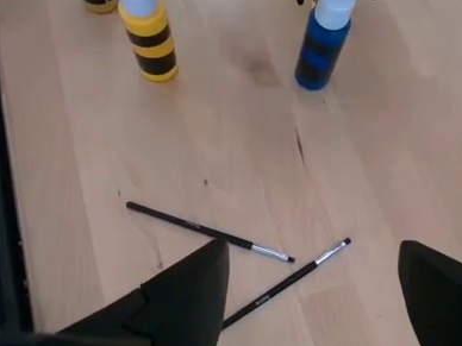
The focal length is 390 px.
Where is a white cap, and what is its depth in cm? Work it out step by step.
Pixel: (335, 5)
Edges: (318, 0), (350, 10)
Span in the image = sqrt((350 - 318)^2 + (10 - 0)^2) = 34 px
Actual span ≈ 2.4 cm
Distance from the camera = focal length * actual span / span in the image = 390 * 2.4 / 34 = 27.5 cm
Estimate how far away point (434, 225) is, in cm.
33.7
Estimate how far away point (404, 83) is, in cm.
38.0
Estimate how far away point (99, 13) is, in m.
0.36
